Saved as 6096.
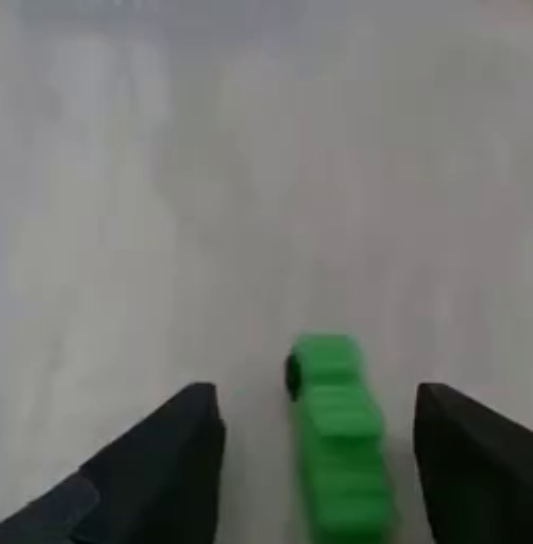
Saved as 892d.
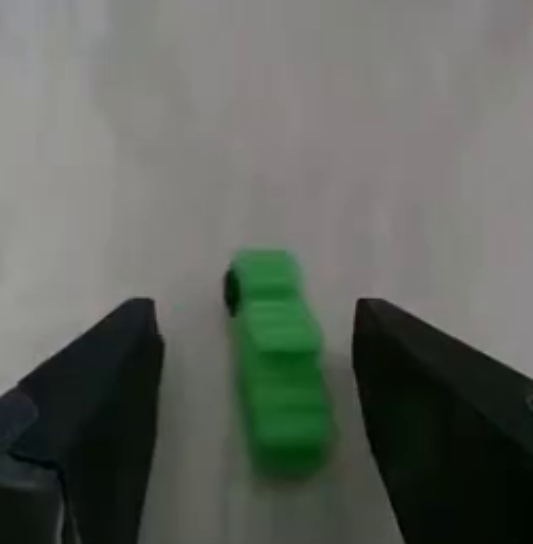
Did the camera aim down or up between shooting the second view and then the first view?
up
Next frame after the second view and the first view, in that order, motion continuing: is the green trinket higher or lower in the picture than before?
lower
